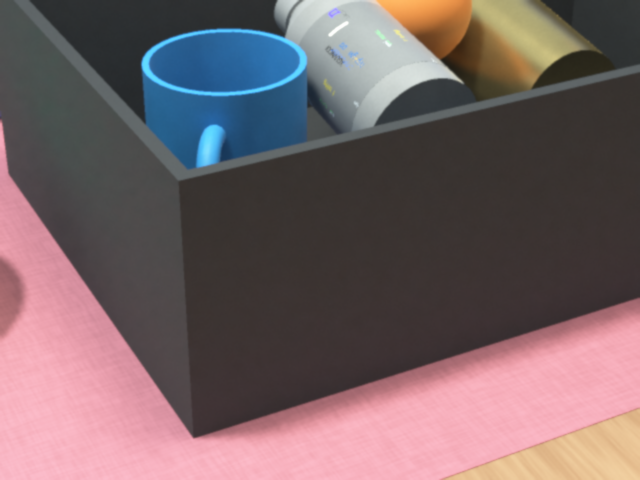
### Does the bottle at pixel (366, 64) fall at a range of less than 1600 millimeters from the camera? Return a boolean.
True

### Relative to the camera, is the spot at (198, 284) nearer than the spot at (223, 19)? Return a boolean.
True

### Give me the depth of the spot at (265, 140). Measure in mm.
631 millimeters.

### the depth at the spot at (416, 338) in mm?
608 millimeters.

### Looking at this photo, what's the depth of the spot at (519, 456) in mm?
566 millimeters.

